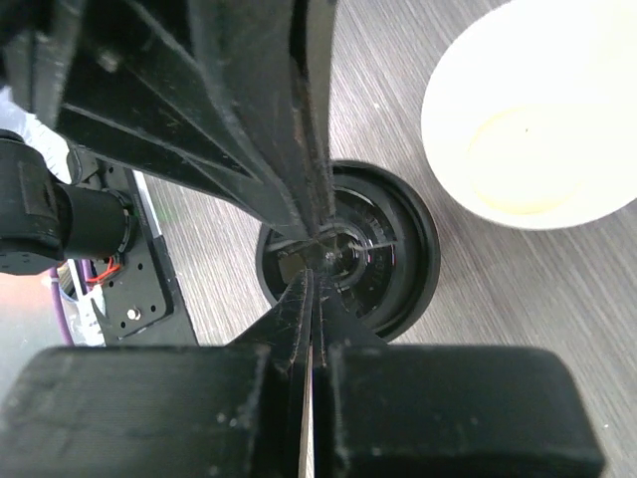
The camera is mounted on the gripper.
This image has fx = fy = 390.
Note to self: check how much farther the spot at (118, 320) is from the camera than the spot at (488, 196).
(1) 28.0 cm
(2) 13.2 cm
(2) 13.2 cm
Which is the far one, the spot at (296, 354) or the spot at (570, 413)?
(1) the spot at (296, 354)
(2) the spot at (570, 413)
(1) the spot at (296, 354)
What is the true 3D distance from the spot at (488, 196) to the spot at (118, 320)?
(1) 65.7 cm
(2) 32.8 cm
(2) 32.8 cm
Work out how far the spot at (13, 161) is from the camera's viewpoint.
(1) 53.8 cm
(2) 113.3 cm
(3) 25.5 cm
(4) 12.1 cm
(3) 25.5 cm
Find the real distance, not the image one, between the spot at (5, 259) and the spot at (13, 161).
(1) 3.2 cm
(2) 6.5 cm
(2) 6.5 cm
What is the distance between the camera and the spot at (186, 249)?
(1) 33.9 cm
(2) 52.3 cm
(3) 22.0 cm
(1) 33.9 cm
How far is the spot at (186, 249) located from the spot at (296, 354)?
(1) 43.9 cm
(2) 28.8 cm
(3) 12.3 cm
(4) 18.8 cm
(2) 28.8 cm
